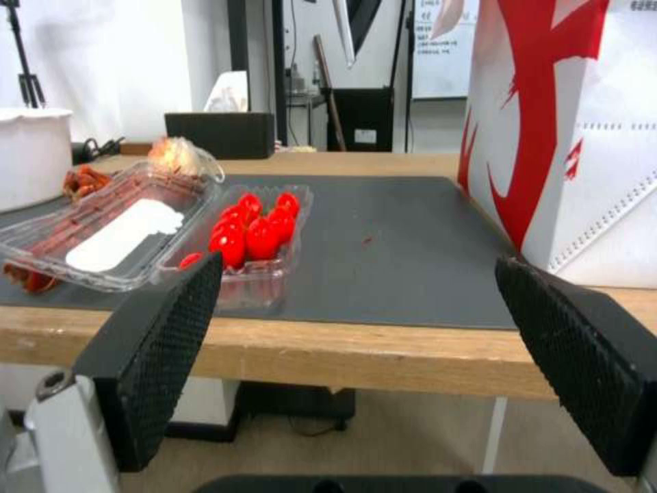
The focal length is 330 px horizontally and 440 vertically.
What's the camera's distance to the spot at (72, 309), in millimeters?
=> That's 251 mm.
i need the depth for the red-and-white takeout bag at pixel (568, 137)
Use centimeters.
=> Around 24.2 cm.
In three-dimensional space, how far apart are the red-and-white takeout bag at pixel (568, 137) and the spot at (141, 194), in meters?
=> The distance is about 0.398 m.
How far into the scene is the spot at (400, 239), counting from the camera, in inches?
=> I'd estimate 13.8 in.
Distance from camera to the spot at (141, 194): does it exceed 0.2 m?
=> yes
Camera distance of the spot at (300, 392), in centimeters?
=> It's 123.7 cm away.
